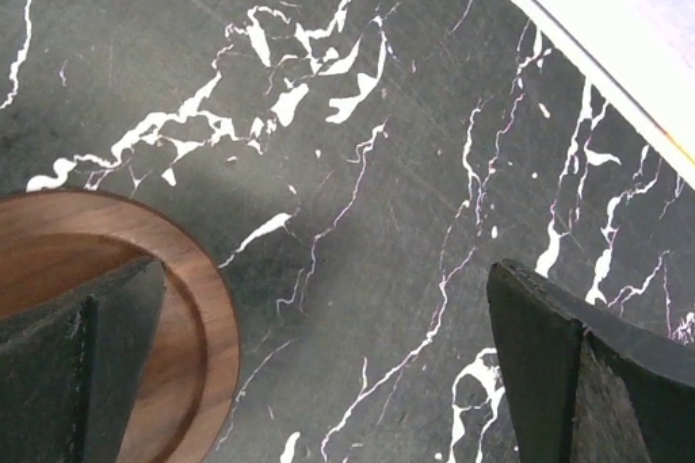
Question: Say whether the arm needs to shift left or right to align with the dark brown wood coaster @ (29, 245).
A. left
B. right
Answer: A

